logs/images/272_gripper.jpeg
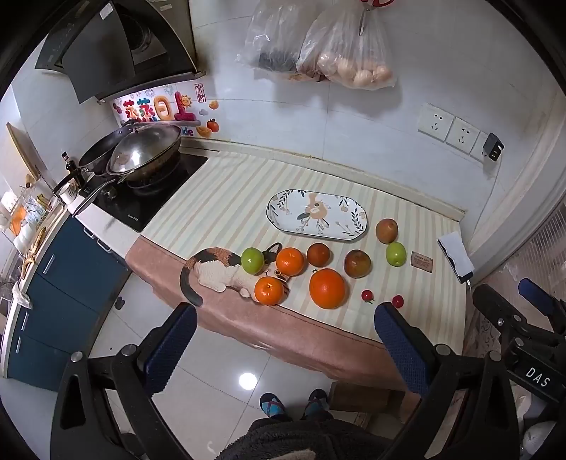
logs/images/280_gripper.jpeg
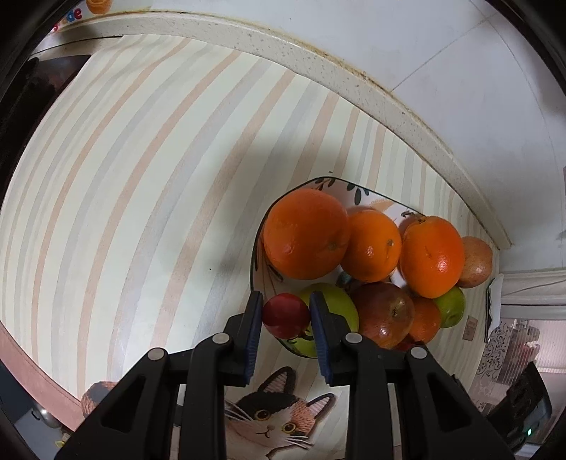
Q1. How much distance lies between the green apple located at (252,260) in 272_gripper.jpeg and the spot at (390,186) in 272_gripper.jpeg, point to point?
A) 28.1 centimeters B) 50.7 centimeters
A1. B

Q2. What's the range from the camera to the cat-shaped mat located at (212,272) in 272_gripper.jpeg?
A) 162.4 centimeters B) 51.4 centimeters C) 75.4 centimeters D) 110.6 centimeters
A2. B

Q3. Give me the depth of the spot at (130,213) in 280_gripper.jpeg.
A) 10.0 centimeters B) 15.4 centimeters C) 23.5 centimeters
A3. B

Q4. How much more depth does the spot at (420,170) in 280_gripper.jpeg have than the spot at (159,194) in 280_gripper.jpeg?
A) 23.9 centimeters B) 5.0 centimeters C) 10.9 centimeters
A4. C

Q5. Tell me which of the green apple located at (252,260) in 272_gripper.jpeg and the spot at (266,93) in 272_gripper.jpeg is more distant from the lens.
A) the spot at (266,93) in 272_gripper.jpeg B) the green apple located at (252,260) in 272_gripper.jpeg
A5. A

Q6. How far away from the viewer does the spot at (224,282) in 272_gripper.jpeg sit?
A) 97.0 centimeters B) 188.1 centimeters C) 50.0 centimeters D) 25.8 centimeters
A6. C

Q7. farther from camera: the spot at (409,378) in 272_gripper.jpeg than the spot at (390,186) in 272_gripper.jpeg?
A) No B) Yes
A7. A

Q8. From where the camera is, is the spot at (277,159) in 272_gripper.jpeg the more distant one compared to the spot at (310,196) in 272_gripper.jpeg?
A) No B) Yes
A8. B

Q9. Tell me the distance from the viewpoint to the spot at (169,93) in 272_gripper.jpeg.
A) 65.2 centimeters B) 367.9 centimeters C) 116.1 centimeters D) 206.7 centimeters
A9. A

